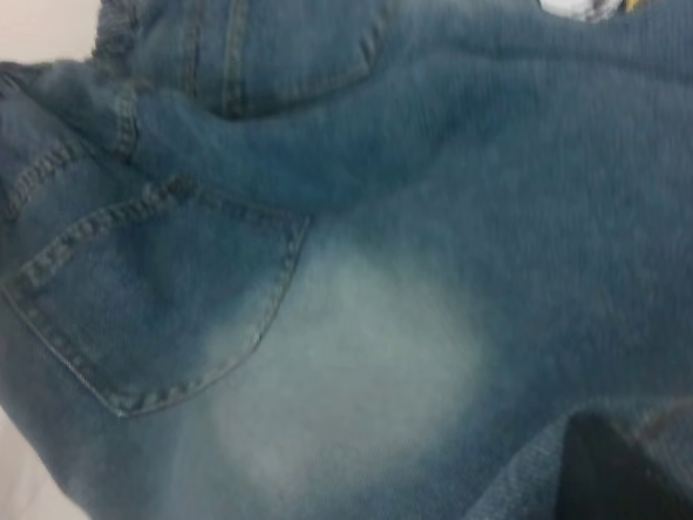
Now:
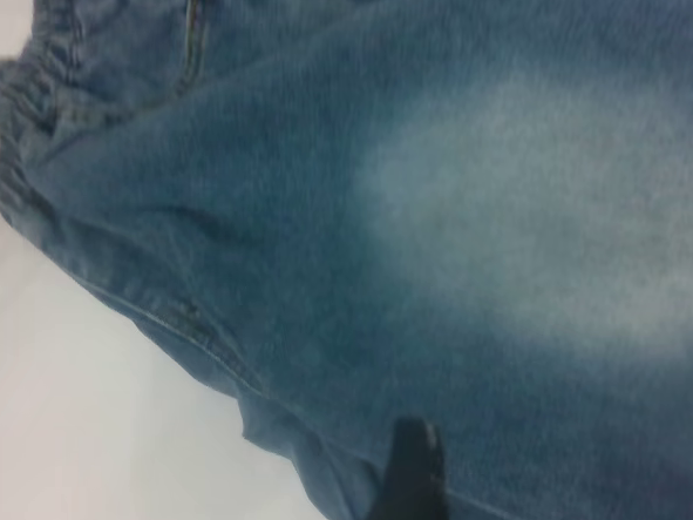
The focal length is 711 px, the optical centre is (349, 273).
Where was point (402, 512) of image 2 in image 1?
on the gripper
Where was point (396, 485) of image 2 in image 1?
on the gripper
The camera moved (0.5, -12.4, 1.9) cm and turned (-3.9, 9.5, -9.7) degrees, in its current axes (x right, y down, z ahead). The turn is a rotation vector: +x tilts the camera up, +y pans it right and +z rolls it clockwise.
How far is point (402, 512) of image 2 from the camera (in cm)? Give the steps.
Match in image 1: it moves with the camera, so can't triangulate
Estimated depth ≈ 9.4 cm
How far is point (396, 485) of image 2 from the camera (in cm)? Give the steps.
Match in image 1: it moves with the camera, so can't triangulate
Estimated depth ≈ 10.2 cm
